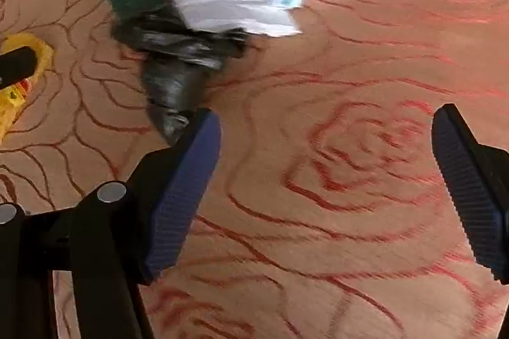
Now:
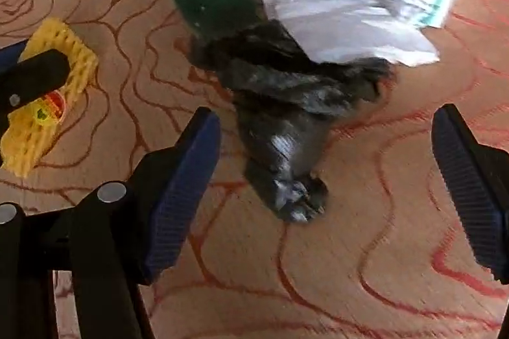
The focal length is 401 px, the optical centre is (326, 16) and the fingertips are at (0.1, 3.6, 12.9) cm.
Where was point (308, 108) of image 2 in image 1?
[183, 58]
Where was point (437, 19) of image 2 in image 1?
[296, 1]
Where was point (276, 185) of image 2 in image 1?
[164, 117]
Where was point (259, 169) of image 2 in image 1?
[154, 106]
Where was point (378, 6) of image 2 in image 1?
out of view
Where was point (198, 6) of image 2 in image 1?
[124, 2]
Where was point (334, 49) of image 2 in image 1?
[208, 21]
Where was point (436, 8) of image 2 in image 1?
out of view
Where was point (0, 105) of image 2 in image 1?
out of view
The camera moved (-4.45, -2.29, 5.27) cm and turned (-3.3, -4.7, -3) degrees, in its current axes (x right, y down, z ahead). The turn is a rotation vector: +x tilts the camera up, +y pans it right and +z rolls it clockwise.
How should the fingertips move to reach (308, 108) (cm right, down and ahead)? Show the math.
Same point in image 1: (183, 58)
Lens distortion: too large to triangulate
Depth by eye: about 12.5 cm
Right of the camera = (x - centre x) * depth / focal length = (308 - 326) * 12.5 / 401 = -0.6 cm
Down from the camera = (y - centre y) * depth / focal length = (108 - 16) * 12.5 / 401 = 2.9 cm
From the fingertips = (right, down, depth) - fingertips = (-0.6, 2.9, 12.5) - (0.1, 3.6, 12.9) = (-0.7, -0.7, -0.4) cm
Would the fingertips close on that exact spot? yes
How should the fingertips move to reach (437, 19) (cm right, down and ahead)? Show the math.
Same point in image 1: (296, 1)
Lens distortion: small
Corrected for the turn = (296, 1) rotated by (3.3, 4.7, 3) degrees = (330, -23)
Disparity in x = 330 - 437 = -107 px
Pixels from centre = 330 - 326 = 4 px
Depth = (focal length * move right - pixels from centre * move ahead) / disparity = (401 * (-4.45) - 4 * 5.27) / (-107) = (-1784.45 - 21.08) / (-107) = -1805.53 / (-107) = 16.9 cm
Right of the camera: about 4.8 cm
Down from the camera: about 0.1 cm
From the fingertips = (right, down, depth) - fingertips = (4.8, 0.1, 16.9) - (0.1, 3.6, 12.9) = (4.7, -3.5, 4.0) cm
Would the fingertips close on that exact spot? no
